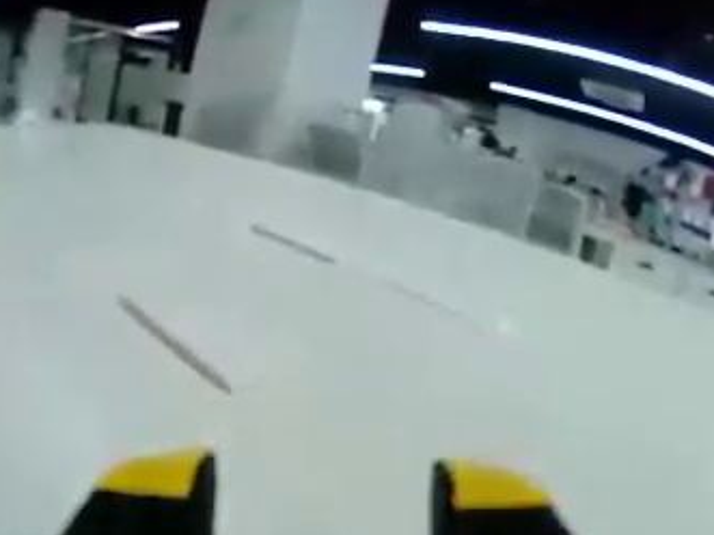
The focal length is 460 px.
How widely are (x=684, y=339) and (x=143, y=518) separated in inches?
25.74

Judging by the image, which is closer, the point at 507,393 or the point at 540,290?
the point at 507,393

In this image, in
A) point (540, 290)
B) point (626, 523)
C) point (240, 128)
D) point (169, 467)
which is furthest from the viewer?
point (240, 128)

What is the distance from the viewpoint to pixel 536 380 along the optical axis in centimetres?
30.3

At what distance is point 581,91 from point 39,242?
509.2 cm

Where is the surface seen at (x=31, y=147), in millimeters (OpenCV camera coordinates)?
(-568, -206, 627)

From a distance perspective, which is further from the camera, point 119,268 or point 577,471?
point 119,268

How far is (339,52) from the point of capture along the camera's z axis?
3094 mm

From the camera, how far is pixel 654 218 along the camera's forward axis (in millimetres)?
3900

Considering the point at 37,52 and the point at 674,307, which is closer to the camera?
the point at 674,307

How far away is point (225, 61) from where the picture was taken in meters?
3.02

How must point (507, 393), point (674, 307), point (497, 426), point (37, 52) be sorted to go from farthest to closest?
point (37, 52) → point (674, 307) → point (507, 393) → point (497, 426)

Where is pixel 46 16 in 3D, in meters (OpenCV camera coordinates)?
(-3.245, -2.657, 3.422)

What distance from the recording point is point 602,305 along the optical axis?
559 millimetres

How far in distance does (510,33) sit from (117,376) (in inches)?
183.59

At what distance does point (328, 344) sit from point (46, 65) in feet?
16.93

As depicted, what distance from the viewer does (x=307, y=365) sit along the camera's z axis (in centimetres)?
25.5

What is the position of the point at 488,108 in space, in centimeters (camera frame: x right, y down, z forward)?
(146.4, -170.1, 460.2)

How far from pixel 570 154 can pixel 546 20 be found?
58.58 inches

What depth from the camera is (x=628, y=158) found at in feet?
14.11

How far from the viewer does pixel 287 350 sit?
0.26 metres

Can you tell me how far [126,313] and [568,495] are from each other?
26.6 centimetres

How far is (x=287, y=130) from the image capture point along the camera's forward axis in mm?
2944
